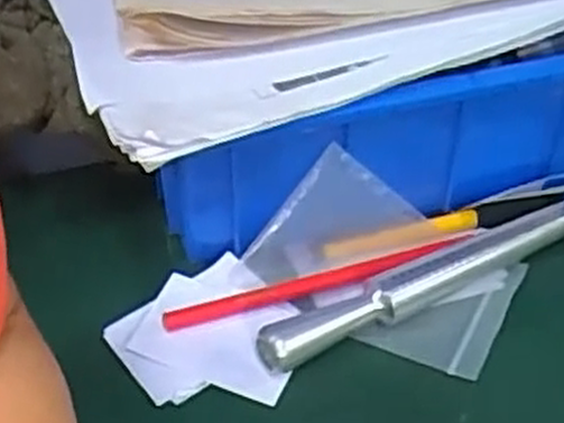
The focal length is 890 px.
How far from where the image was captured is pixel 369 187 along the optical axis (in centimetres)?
43.6

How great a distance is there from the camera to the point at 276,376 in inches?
15.24

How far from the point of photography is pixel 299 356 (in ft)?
1.272

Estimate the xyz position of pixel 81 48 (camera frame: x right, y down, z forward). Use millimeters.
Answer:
(-103, -82, 454)

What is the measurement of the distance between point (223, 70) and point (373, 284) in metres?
0.124

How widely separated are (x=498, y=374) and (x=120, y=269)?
0.191 metres

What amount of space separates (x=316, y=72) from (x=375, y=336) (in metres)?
0.124

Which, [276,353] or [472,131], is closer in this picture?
[276,353]

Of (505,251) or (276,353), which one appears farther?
(505,251)

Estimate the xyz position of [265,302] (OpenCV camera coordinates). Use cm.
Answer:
(-0.9, 4.4, 42.3)

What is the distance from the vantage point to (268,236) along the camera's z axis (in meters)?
0.430

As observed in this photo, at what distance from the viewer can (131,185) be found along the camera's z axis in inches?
19.50

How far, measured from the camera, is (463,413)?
0.383 meters

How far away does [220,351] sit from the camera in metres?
0.400

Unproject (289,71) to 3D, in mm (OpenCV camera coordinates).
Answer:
(2, -64, 422)

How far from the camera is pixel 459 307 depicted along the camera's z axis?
0.428m

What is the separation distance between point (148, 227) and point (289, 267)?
0.081 metres

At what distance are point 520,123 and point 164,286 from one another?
187 mm

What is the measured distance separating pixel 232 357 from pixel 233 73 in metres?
0.135

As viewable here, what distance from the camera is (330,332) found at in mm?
400
